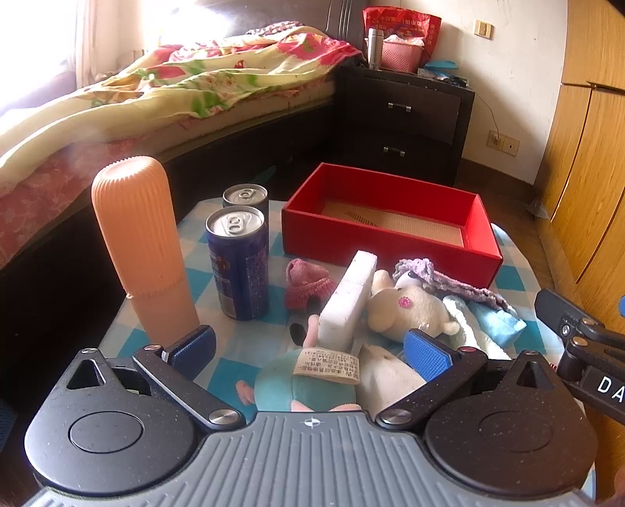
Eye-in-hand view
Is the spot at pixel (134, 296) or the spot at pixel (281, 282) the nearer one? the spot at pixel (134, 296)
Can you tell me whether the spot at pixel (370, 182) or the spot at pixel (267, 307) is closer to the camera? the spot at pixel (267, 307)
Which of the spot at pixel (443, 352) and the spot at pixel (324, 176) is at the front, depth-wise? the spot at pixel (443, 352)
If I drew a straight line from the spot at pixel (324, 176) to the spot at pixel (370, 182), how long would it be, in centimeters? 8.0 cm
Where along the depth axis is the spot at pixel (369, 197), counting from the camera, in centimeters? 49.4 cm
